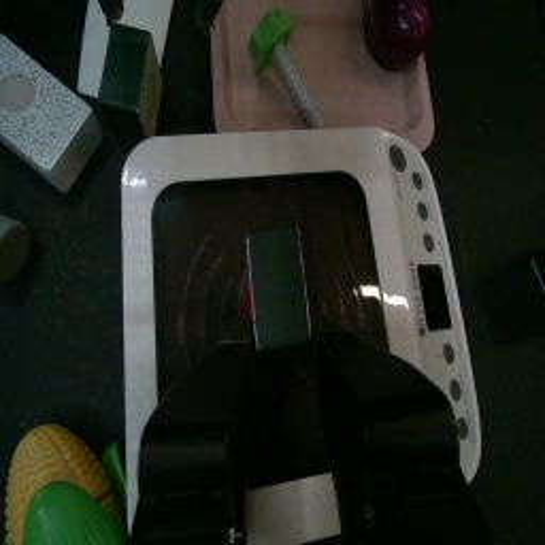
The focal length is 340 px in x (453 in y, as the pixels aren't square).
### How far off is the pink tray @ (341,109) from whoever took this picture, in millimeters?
236 millimeters

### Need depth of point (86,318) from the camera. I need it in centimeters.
18.5 centimeters

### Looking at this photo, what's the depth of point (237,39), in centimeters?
23.1 centimeters

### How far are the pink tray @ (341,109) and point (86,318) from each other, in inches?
7.6 inches

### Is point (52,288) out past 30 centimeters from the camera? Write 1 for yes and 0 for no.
0

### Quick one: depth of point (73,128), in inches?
7.1 inches

